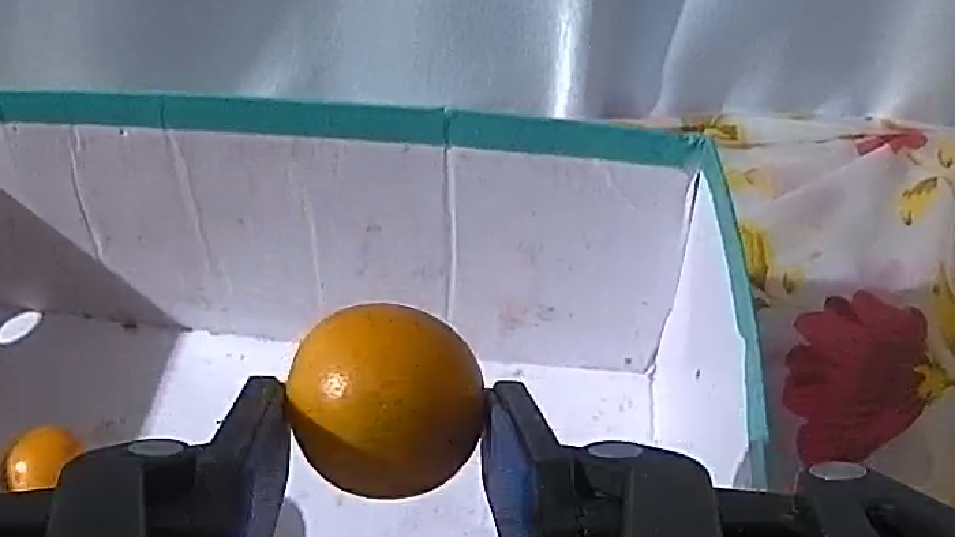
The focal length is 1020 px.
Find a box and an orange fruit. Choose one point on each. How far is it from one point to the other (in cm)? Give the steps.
Box: at (97, 265), depth ≈ 36.2 cm
Orange fruit: at (385, 394), depth ≈ 12.5 cm
Offset in the image plane ≈ 10.4 cm
Depth offset = 36.2 − 12.5 = 23.7 cm
Straight-line distance = √(offset in the image plane² + depth offset²) = √(10.4² + 23.7²) = 25.9 cm
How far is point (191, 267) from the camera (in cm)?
35.5
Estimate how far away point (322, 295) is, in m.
0.35
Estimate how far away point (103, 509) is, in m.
0.08
